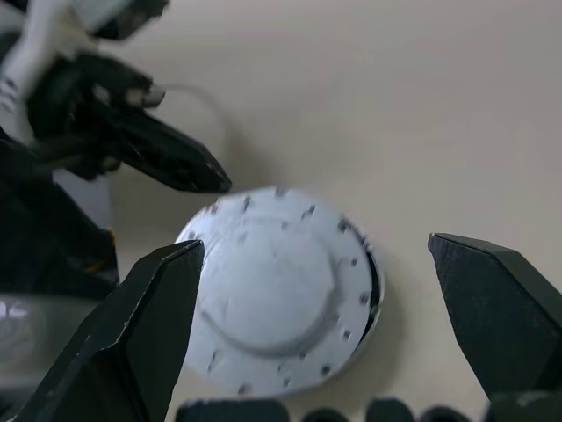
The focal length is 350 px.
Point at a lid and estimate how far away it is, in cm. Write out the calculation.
Location: (285, 291)
Edge pixels: (274, 186), (289, 393)
Apparent span = sqrt((289 - 274)^2 + (393 - 186)^2) = 208 px
Physical span: about 8.9 cm
Depth = focal length * physical span / apparent span = 350 * 8.9 / 208 = 15.0 cm
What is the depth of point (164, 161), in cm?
19.2
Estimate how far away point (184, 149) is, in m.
0.19
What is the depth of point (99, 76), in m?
0.18
